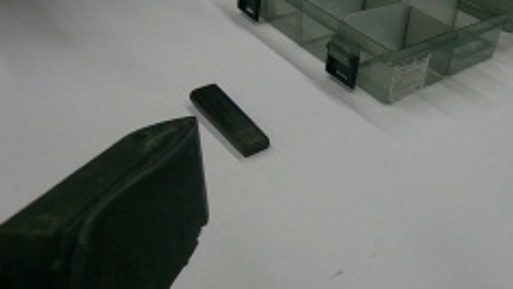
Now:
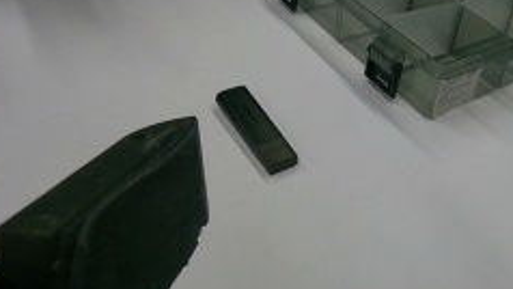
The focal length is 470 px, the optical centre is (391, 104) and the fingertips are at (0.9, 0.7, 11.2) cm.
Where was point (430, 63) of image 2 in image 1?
[383, 54]
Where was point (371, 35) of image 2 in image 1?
[329, 36]
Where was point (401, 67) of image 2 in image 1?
[358, 61]
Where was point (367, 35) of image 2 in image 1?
[325, 38]
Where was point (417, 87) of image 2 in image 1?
[373, 78]
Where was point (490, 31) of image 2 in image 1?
[438, 27]
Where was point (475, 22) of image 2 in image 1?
[423, 20]
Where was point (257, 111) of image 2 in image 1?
[228, 104]
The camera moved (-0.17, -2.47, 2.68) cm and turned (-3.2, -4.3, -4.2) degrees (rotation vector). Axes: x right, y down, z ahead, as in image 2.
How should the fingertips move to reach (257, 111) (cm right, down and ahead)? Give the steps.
Match in image 1: (228, 104)
Lens distortion: small
Without the rotation = (228, 104) rotated by (3.2, 4.3, 4.2) degrees = (268, 68)
Shift in y = 68 - 111 = -43 px
Pixels from centre = 68 - 104 = -36 px
Depth = (focal length * move down - pixels from centre * move ahead) / shift = (470 * (-2.47) - (-36) * 2.68) / (-43) = (-1160.9 - (-96.48)) / (-43) = -1064.42 / (-43) = 24.8 cm
Right of the camera = (x - centre x) * depth / focal length = (257 - 391) * 24.8 / 470 = -7.1 cm
Down from the camera = (y - centre y) * depth / focal length = (111 - 104) * 24.8 / 470 = 0.4 cm
Offset = (right, down, depth) - fingertips = (-7.1, 0.4, 24.8) - (0.9, 0.7, 11.2) = (-8.0, -0.3, 13.6) cm
Between the fingers? no
